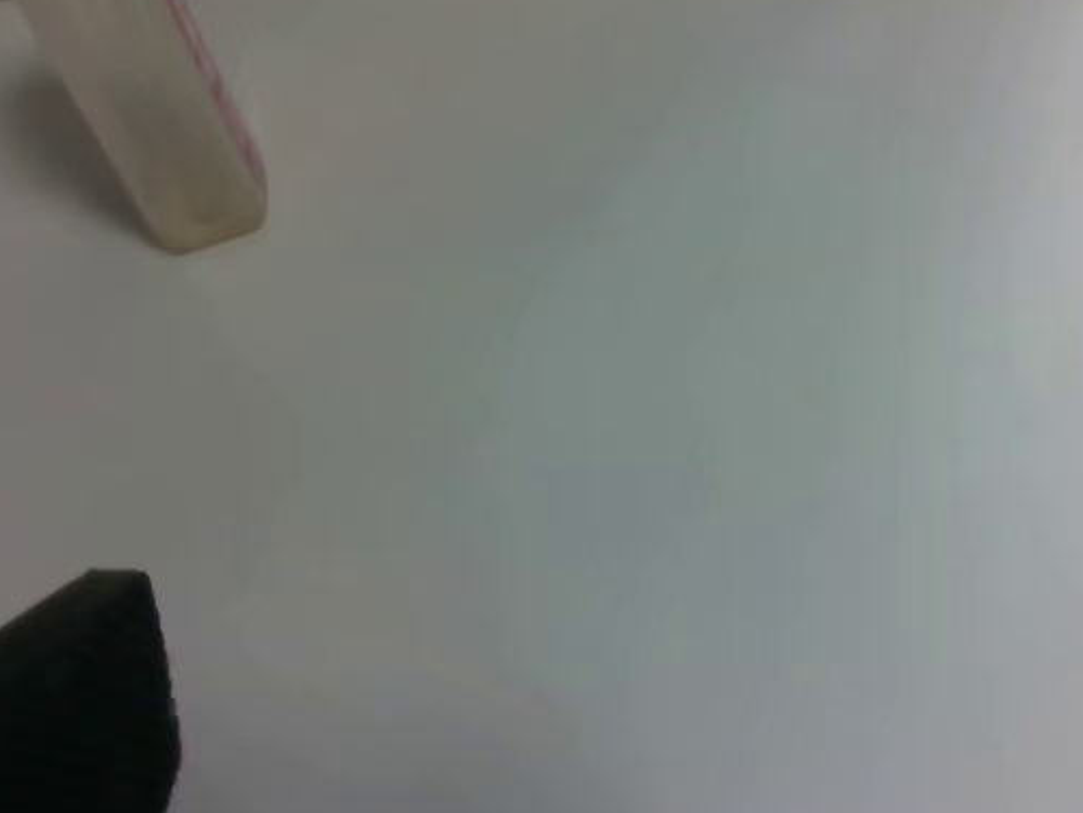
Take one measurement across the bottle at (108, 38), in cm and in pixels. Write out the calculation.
Physical size ~ 4.0 cm
Edge pixels: (54, 64), (186, 2)
Size in the image = sqrt((186 - 54)**2 + (64 - 2)**2) = 146 px
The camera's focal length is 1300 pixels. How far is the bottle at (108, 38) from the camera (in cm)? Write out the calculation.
Distance = focal length * physical size / size in the image = 1300 * 4.0 / 146 = 35.6 cm
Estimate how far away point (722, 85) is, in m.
0.485
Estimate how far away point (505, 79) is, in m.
0.490
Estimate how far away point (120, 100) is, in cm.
38.2
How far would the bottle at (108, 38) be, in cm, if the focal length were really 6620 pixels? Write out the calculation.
Distance = focal length * physical size / size in the image = 6620 * 4.0 / 146 = 181.4 cm
